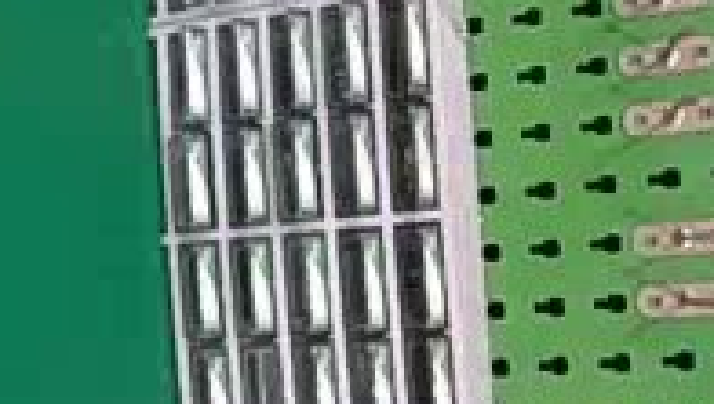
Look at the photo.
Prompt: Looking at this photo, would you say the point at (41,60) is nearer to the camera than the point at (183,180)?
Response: Yes

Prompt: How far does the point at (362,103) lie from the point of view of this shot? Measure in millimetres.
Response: 560 millimeters

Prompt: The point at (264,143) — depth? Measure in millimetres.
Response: 580 millimeters

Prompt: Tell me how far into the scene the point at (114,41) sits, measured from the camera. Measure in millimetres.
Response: 570 millimeters

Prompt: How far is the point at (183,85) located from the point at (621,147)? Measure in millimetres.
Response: 357 millimeters

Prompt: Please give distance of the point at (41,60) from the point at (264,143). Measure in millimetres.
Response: 162 millimeters

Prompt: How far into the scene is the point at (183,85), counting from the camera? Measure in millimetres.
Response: 604 millimeters

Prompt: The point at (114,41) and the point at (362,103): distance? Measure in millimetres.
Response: 183 millimeters

